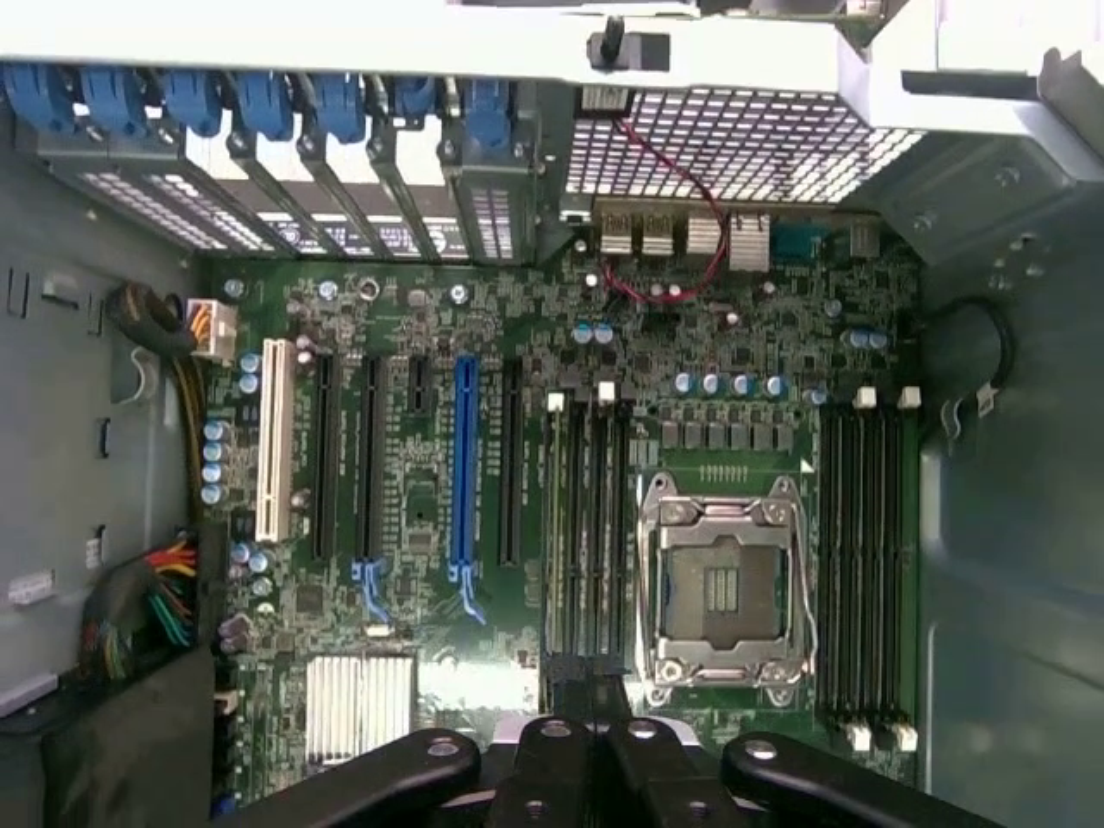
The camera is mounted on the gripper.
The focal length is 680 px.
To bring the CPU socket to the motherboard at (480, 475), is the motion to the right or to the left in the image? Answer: Left
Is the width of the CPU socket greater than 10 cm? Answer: Nope
